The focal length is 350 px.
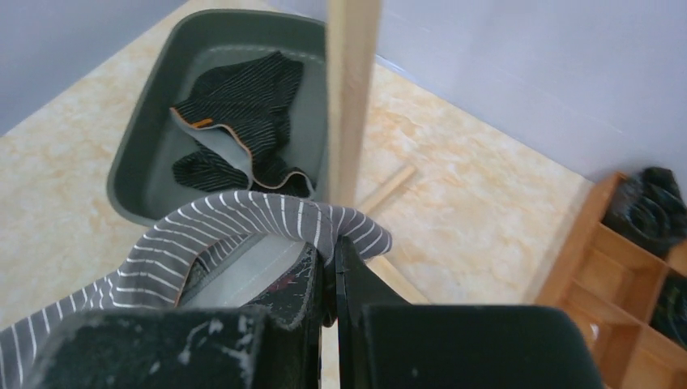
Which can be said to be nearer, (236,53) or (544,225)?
(544,225)

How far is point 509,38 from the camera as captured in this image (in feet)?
1.403

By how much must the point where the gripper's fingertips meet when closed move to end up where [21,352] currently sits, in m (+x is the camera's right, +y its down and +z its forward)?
(-0.173, 0.065, 0.041)

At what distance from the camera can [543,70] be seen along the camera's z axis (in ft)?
1.411

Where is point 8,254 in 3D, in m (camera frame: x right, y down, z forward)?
(-0.413, 0.071, 0.427)

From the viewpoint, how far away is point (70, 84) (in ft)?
1.908

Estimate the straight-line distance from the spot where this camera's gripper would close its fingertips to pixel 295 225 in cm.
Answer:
3.1

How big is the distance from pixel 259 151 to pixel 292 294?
368mm

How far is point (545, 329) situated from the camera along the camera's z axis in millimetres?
33

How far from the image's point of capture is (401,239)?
1.485 feet

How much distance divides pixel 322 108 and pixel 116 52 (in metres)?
0.402

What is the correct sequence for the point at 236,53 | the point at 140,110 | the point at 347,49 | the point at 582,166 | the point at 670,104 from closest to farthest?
1. the point at 347,49
2. the point at 670,104
3. the point at 140,110
4. the point at 582,166
5. the point at 236,53

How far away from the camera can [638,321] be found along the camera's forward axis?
374 mm

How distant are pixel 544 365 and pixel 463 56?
1.709ft

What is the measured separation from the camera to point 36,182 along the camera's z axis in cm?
46.7

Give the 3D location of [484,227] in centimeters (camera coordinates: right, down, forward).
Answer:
(18.6, 4.0, 46.4)

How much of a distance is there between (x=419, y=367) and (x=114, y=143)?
22.89 inches

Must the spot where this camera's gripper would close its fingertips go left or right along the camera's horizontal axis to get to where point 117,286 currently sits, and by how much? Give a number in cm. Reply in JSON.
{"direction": "left", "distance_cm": 11.3}

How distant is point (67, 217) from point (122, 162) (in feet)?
0.386

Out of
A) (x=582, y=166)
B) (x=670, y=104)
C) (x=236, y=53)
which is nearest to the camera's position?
(x=670, y=104)

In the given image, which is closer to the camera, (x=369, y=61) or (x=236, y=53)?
(x=369, y=61)

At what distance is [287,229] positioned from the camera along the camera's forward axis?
174mm

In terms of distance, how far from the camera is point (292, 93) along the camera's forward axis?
0.526 meters

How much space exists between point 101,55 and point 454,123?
23.72 inches

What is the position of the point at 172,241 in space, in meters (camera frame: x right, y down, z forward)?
(-0.088, 0.023, 0.180)

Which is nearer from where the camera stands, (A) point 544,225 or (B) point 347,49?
(B) point 347,49

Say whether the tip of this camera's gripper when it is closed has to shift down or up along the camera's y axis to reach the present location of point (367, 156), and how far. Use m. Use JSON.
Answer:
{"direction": "up", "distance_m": 0.079}
